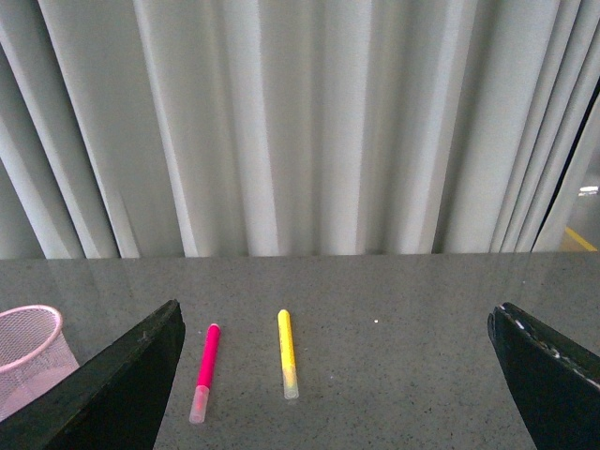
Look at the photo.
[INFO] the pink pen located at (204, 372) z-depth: 428 millimetres
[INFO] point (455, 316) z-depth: 518 millimetres
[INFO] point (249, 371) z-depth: 441 millimetres
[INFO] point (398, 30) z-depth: 532 millimetres
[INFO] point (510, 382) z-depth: 91 millimetres
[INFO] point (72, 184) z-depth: 580 millimetres
